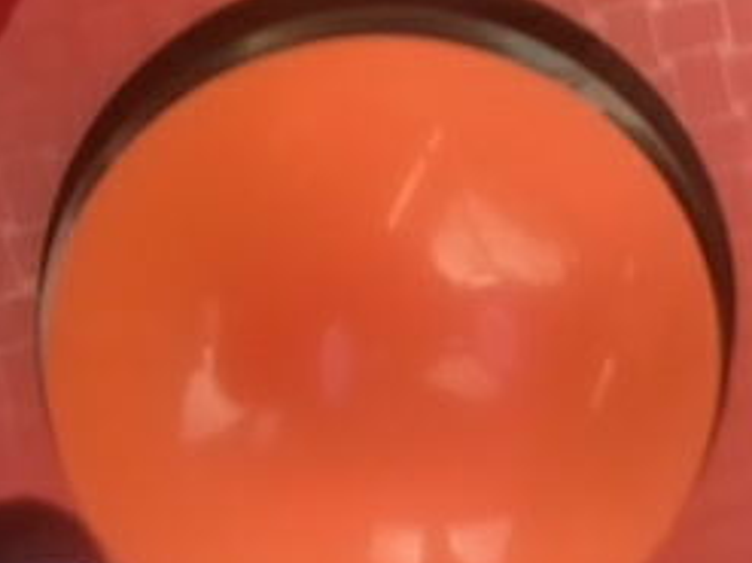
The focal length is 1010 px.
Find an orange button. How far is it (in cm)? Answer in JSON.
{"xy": [388, 327], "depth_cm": 9.9}
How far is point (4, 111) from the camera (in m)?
0.13
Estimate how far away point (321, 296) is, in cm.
9.9
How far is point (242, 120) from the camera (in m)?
0.10
